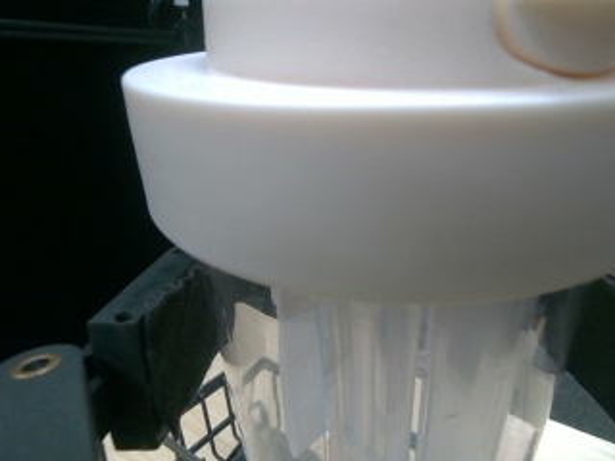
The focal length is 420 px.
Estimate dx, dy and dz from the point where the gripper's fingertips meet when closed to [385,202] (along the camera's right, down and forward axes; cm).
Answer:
(-1.1, -0.9, -6.6)

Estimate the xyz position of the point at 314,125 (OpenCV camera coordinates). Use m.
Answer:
(0.001, -0.011, 0.044)

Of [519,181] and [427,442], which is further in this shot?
[427,442]

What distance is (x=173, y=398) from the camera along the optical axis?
3.02 inches

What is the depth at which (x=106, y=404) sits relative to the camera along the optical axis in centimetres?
7.0

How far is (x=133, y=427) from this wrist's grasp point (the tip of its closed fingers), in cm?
6.7

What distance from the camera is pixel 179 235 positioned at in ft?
0.201

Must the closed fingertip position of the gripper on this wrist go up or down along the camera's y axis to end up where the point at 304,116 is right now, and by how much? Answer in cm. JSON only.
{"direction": "up", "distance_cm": 1.8}

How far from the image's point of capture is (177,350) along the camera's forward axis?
78mm

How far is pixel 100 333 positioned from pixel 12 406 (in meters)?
0.014

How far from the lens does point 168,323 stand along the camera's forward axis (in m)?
0.074

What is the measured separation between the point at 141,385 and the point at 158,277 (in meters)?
0.019

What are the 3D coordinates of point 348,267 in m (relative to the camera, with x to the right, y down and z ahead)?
(0.005, 0.004, 0.050)

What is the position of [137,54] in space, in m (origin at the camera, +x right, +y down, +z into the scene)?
(-0.447, -0.467, 1.145)

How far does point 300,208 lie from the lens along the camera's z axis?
0.048 meters

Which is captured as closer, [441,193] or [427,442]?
[441,193]

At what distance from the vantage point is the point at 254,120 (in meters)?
0.046

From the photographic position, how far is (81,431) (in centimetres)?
5.3

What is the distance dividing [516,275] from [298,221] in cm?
2.7

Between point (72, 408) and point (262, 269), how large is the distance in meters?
0.031

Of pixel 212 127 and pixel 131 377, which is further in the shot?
pixel 131 377

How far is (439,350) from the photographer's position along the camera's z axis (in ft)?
0.195

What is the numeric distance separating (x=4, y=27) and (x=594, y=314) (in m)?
1.203
